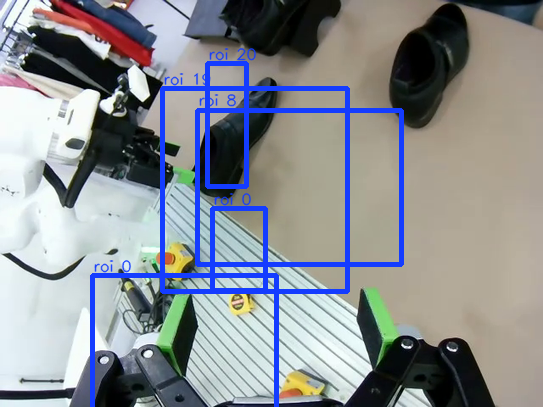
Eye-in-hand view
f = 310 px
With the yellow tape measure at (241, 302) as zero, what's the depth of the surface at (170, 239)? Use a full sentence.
Measured from the camera, the surface at (170, 239) sits behind the yellow tape measure at (241, 302) by 21.5 cm.
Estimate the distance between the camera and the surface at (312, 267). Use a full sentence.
The distance from the camera to the surface at (312, 267) is 50.3 cm.
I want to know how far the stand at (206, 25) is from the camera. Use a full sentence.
Relative to the camera, the stand at (206, 25) sits at a depth of 72.8 cm.
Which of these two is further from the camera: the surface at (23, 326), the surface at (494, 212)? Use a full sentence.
Of the surface at (23, 326) and the surface at (494, 212), the one sitting further away is the surface at (23, 326).
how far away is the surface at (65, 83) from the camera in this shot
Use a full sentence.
The camera sees the surface at (65, 83) at a depth of 130.4 cm.
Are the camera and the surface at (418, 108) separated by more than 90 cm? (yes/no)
no
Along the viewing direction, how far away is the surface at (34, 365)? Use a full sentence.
The surface at (34, 365) has a depth from the camera of 172.3 cm.
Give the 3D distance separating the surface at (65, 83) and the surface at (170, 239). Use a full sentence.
The segment joining the surface at (65, 83) and the surface at (170, 239) has a length of 117.8 cm.
